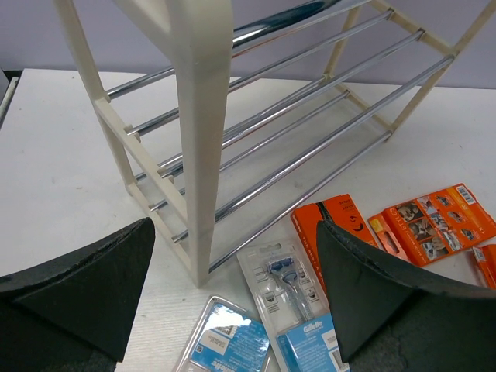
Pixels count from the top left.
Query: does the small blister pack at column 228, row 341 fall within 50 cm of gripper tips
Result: Yep.
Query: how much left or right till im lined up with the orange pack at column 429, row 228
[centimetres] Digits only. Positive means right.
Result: 28.7
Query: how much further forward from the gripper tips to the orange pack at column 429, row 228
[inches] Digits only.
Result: 6.8
